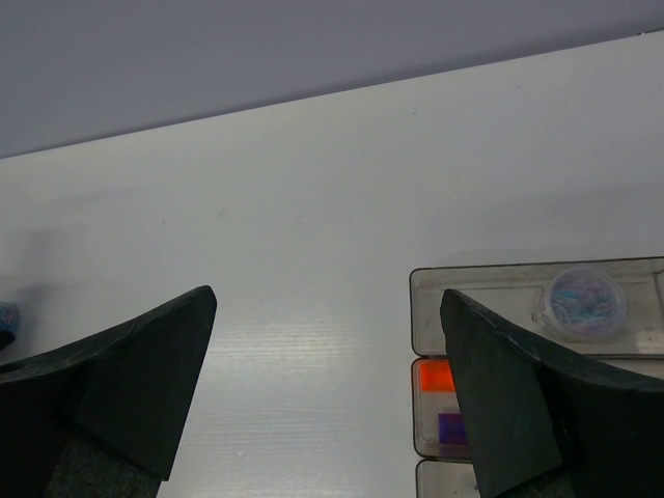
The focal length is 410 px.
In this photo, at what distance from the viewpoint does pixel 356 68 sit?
48.1 centimetres

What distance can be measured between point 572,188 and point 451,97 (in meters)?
0.169

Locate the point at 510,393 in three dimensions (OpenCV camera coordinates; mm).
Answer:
(37, 32, 87)

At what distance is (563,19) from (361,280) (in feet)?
1.143

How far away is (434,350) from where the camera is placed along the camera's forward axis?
15.66 inches

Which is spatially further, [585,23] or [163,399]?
[585,23]

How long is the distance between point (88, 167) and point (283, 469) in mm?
487

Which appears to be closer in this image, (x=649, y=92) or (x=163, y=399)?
(x=163, y=399)

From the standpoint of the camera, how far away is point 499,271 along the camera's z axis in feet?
1.343

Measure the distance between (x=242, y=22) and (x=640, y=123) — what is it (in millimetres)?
423

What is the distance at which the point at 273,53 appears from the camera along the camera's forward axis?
45.4 centimetres

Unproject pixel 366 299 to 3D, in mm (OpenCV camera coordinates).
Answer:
(28, 55, 432)

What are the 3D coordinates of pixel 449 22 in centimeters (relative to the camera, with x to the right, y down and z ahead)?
(11.4, -23.5, 42.3)

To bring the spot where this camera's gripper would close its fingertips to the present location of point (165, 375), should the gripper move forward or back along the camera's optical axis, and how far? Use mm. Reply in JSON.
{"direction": "back", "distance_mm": 40}

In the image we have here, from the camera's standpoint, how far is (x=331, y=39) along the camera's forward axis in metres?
0.439

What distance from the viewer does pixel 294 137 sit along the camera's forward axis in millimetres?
512

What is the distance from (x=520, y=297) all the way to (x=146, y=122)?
0.522 metres

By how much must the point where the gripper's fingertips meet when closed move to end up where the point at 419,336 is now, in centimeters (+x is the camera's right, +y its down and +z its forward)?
(8.4, 7.1, 25.8)

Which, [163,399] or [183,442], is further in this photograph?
[183,442]

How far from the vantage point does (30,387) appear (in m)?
0.063

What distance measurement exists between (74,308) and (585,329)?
1.878ft

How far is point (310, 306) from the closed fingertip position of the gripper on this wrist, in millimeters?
300

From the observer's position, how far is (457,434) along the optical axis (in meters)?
0.368

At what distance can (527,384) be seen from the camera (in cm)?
7.9

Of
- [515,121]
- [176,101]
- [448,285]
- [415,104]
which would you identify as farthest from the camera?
[176,101]

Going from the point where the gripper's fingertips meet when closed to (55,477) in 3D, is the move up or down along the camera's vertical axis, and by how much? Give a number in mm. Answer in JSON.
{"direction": "down", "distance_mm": 23}

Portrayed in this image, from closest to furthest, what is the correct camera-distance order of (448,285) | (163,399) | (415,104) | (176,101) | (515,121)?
1. (163,399)
2. (448,285)
3. (515,121)
4. (415,104)
5. (176,101)
